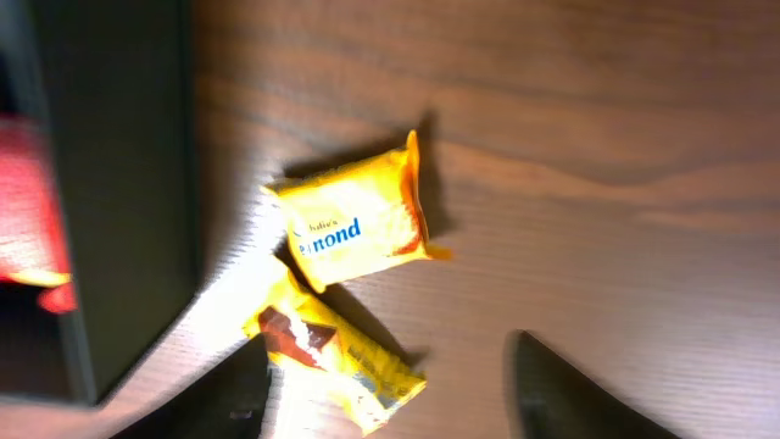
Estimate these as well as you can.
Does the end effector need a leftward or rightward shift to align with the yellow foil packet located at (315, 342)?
I'd say left.
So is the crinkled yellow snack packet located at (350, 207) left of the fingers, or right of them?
Left!
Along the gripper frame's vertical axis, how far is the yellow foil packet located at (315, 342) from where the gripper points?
Move the gripper 72 mm down.
